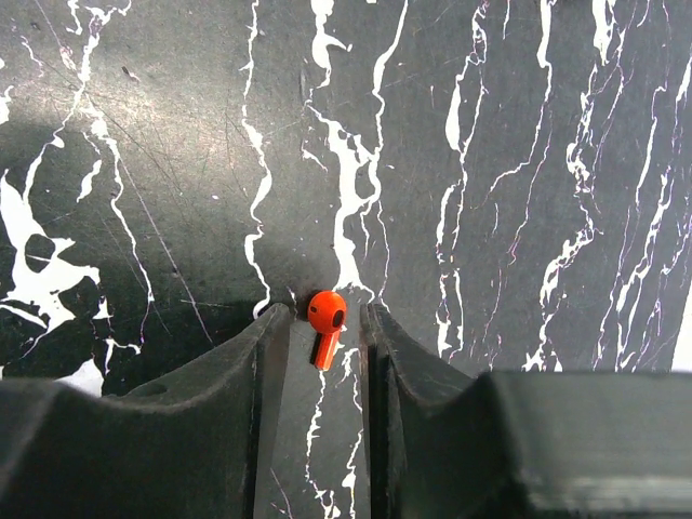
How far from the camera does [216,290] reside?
0.459 feet

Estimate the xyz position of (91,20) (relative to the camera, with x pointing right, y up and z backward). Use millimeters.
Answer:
(-65, 62, -107)

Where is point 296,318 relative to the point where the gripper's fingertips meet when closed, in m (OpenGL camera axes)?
(-0.011, -0.004, -0.010)

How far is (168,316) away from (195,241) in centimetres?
2.5

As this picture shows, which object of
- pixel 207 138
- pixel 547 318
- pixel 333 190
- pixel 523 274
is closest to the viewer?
pixel 207 138

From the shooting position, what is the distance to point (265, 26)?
132 mm

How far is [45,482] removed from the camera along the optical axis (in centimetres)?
2.9

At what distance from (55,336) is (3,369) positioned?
0.045 ft

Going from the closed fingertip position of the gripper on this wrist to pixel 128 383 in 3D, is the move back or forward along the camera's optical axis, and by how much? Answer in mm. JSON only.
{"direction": "back", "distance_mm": 20}

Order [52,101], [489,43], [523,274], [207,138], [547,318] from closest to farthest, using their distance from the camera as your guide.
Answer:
1. [52,101]
2. [207,138]
3. [489,43]
4. [523,274]
5. [547,318]

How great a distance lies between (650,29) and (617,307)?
18.8 centimetres

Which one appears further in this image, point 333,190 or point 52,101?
point 333,190

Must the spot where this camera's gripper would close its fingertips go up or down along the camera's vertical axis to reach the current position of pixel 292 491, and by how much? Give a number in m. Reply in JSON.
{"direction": "down", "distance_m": 0.077}

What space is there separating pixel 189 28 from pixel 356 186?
0.075 metres

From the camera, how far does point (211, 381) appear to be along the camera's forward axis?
0.079 metres

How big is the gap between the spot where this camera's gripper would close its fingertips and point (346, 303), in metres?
0.023

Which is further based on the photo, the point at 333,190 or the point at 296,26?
the point at 333,190

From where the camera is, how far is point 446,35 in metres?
0.173

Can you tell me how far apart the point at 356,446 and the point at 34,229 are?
0.487 ft

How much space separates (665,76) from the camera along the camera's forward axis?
0.288 metres

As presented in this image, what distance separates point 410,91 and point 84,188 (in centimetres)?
12.0

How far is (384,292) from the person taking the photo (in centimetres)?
18.1

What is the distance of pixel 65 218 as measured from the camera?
112mm

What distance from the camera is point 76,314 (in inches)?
4.64

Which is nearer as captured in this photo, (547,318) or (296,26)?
(296,26)

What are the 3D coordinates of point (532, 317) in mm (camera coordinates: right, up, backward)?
(110, -32, -252)

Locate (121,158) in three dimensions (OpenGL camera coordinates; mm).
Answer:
(-62, 29, -117)
